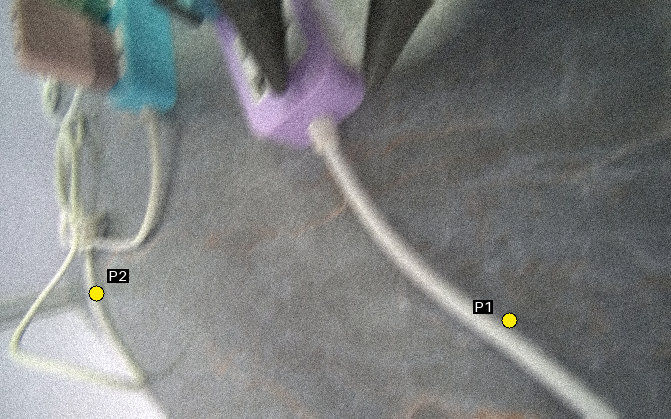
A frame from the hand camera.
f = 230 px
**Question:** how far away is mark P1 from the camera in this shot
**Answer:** about 9.0 centimetres

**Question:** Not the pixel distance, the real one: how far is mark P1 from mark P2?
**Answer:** about 50.0 centimetres

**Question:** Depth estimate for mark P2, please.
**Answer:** about 35.2 centimetres

